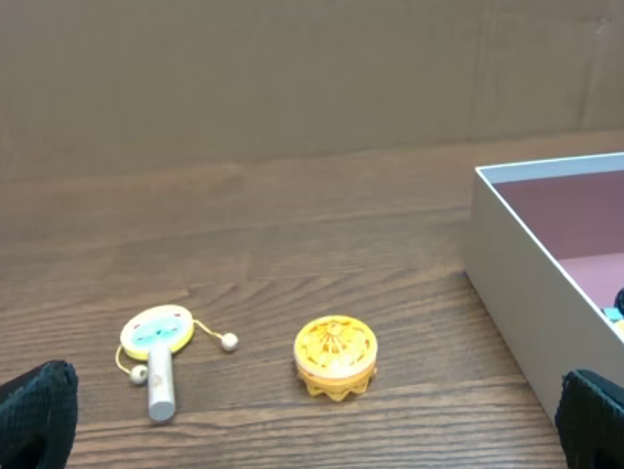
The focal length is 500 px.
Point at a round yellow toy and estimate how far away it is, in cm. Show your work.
Pixel: (335, 347)
Opposite edges: (335, 315), (335, 399)
Size in pixels = 399 - 315 = 84 px
Physical size: about 5.3 cm
Distance from the camera = focal length * physical size / size in pixels = 500 * 5.3 / 84 = 31.5 cm
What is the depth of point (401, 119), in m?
0.608
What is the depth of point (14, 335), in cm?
36.6
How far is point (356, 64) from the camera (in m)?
0.571
